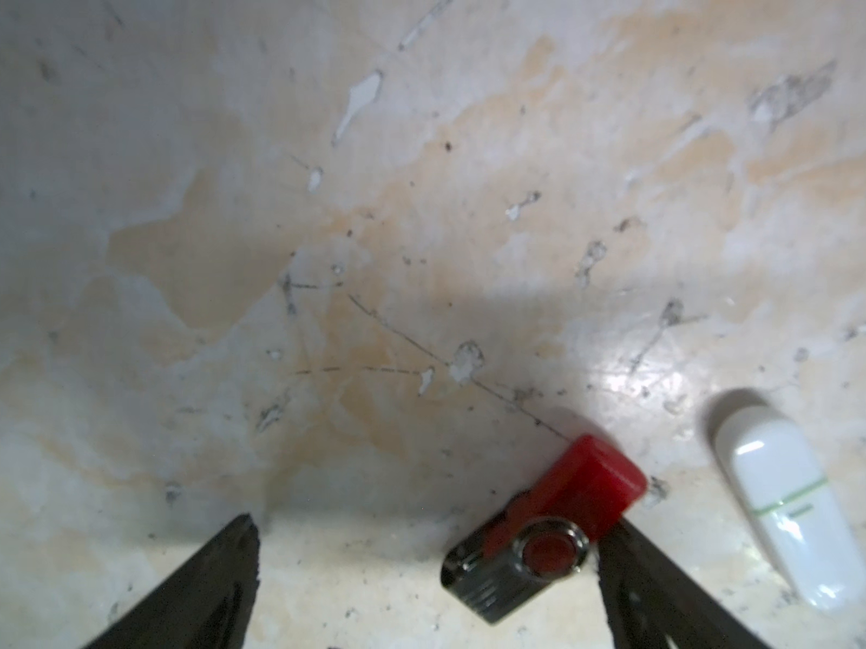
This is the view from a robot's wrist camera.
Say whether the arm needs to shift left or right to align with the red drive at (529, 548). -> right
